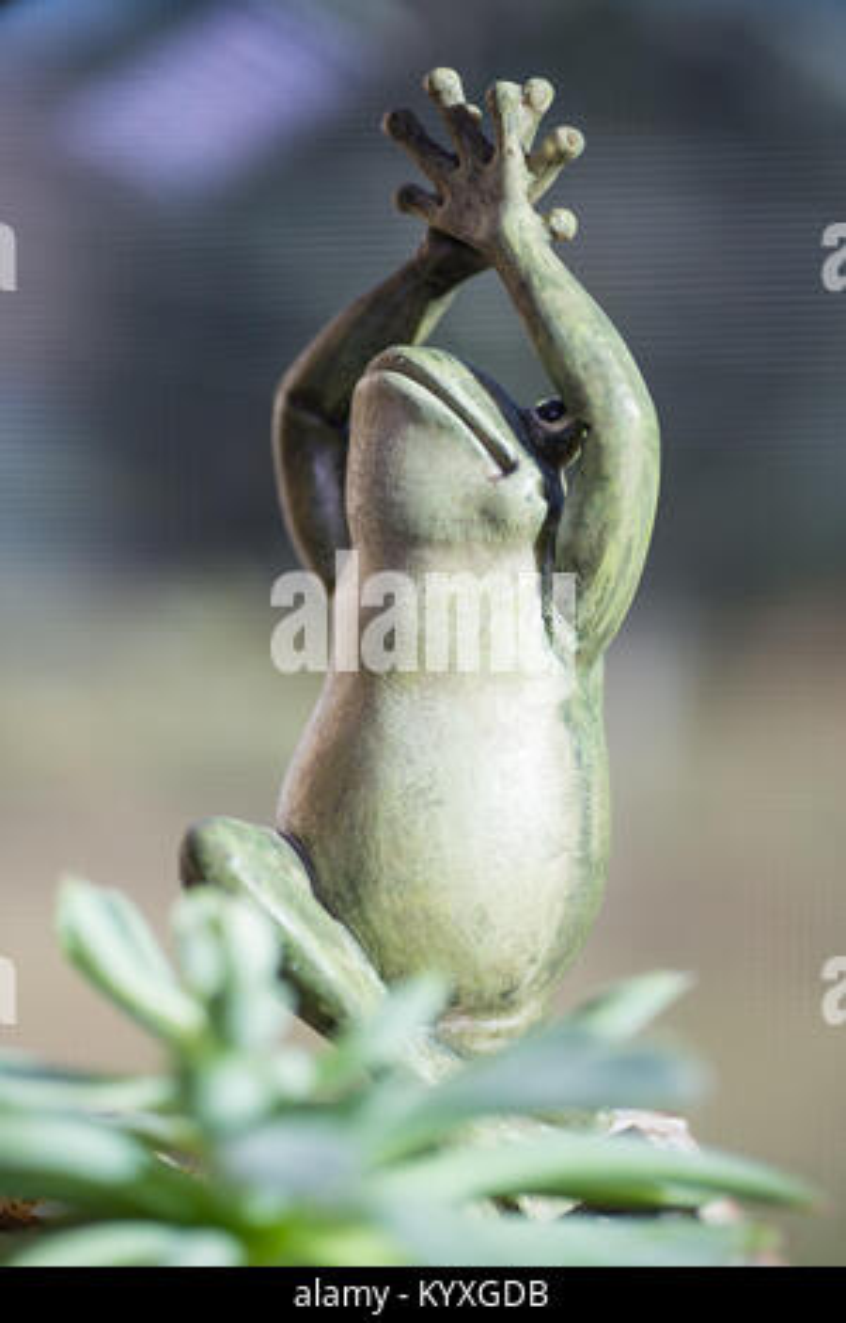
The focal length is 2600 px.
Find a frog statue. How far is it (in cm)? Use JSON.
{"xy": [421, 500], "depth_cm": 54.1}
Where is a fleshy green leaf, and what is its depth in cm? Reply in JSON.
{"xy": [593, 1174], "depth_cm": 40.2}
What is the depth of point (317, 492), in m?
0.59
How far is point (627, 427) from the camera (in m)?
0.54
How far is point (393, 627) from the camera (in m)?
0.54
